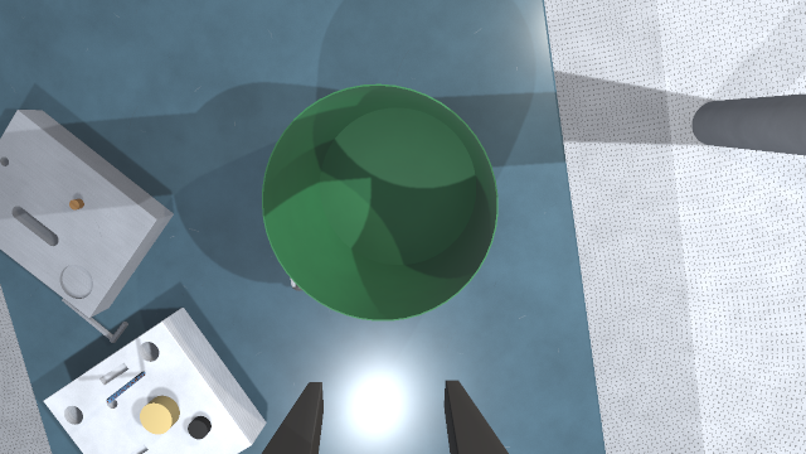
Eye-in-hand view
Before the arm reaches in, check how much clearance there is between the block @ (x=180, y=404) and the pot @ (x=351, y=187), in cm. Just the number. 17
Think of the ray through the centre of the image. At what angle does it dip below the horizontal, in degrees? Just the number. 78
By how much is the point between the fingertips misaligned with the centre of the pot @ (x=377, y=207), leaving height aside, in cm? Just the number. 6
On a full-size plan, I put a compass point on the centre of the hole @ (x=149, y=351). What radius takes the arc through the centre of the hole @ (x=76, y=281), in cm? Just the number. 10
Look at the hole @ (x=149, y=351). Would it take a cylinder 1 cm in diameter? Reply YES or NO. YES
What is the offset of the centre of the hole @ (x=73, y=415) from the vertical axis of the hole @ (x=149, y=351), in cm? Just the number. 11
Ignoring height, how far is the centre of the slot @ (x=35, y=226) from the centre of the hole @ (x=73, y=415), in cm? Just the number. 19
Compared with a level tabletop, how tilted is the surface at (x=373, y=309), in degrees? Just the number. 89
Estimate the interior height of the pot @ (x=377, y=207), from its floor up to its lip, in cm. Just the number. 12
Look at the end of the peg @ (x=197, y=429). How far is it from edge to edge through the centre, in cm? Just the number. 2
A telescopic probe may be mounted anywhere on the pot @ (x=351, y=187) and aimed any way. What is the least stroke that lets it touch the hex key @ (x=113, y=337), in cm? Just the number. 24
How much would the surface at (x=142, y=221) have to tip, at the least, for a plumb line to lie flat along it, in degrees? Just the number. 90
